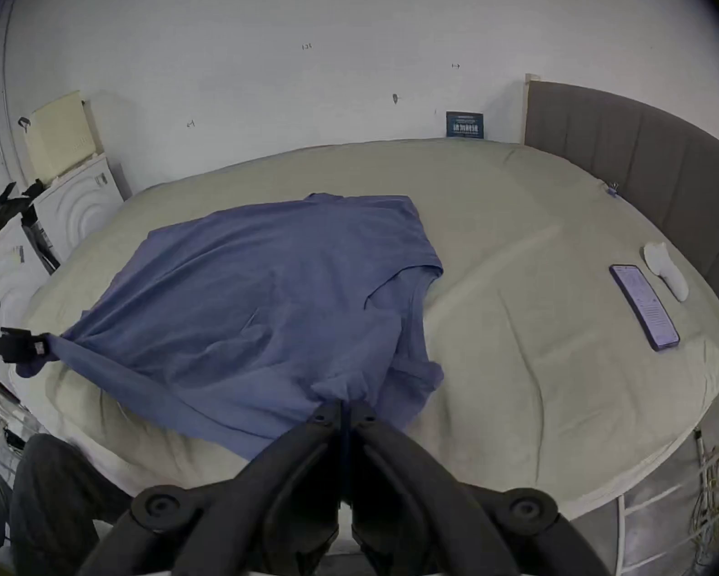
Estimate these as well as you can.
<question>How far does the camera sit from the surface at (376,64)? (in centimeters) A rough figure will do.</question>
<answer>It's about 80 cm away.</answer>
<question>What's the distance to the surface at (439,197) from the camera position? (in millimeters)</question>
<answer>That's 471 mm.</answer>
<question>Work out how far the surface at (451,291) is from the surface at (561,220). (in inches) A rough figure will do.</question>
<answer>12 in</answer>
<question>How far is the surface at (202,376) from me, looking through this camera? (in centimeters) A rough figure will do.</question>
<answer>About 20 cm from the camera.</answer>
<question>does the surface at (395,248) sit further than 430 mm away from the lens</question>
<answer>no</answer>
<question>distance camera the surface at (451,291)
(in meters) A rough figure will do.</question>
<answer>About 0.29 m from the camera.</answer>
